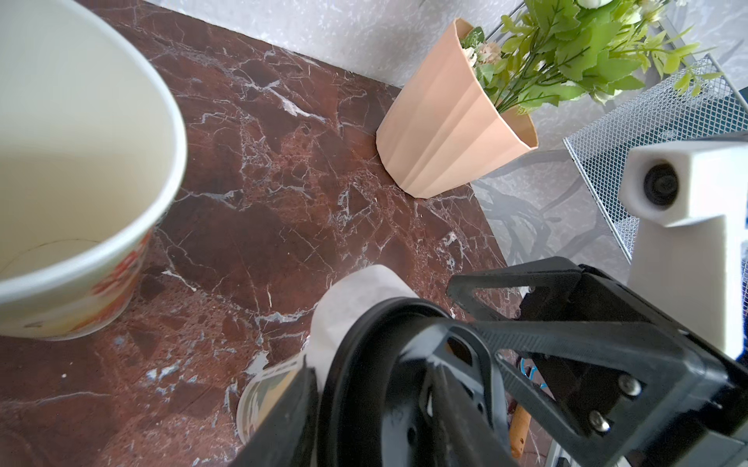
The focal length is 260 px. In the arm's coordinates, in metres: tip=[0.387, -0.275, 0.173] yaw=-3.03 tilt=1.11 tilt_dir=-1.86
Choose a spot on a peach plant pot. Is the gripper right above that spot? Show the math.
Peach plant pot: pixel (445, 138)
Spot straight below the gripper: (372, 380)
Error right in the image ≈ 0.162 m
Error up in the image ≈ 0.263 m
Image right, in the arm's axes = (cos(yaw), sin(yaw)) = (cos(-3.03), sin(-3.03)) = (-0.994, -0.111)
Image up, in the arm's axes = (-sin(yaw), cos(yaw)) = (0.111, -0.994)
Move = error right · image right + error up · image up = 0.162 · (-0.994, -0.111) + 0.263 · (0.111, -0.994) = (-0.132, -0.279) m
Goal = tip + move = (0.387, -0.275) + (-0.132, -0.279) = (0.255, -0.554) m
Distance to move = √((-0.132)² + (-0.279)²) = 0.309 m
Lined up (within 0.02 m)? 0.309 ≥ 0.02, so no
